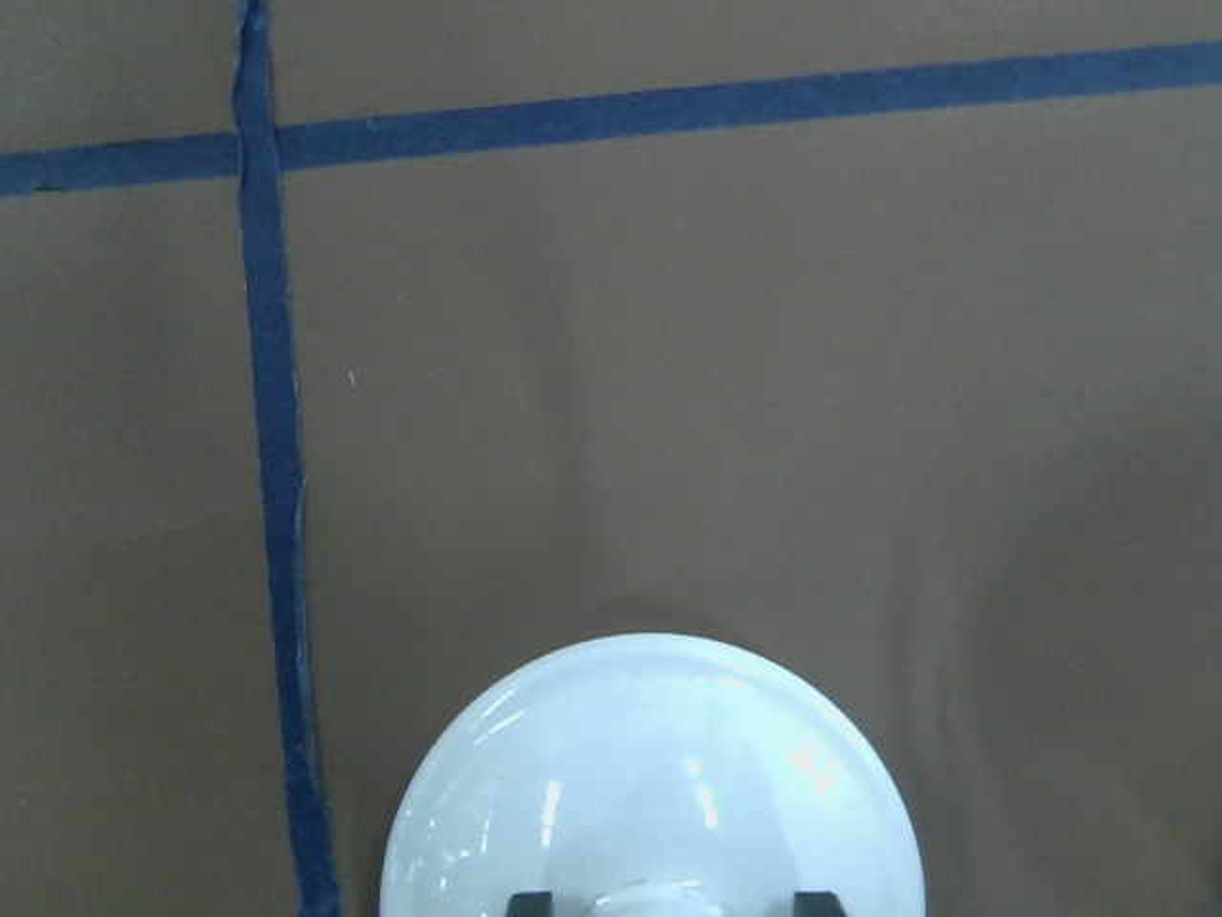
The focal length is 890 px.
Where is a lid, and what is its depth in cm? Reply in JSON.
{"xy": [650, 784], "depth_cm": 18.5}
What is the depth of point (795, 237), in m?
0.194
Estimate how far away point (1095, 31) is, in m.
0.195
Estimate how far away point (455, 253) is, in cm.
19.5
